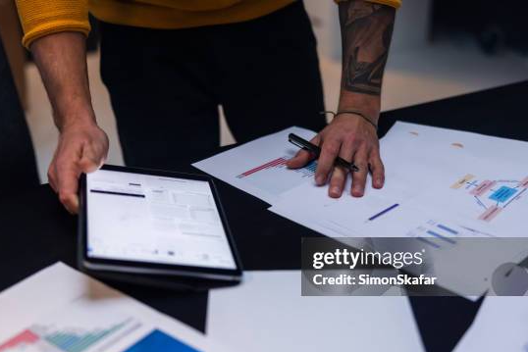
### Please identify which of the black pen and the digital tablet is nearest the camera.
Weighing the black pen against the digital tablet for camera distance, the nearer is the digital tablet.

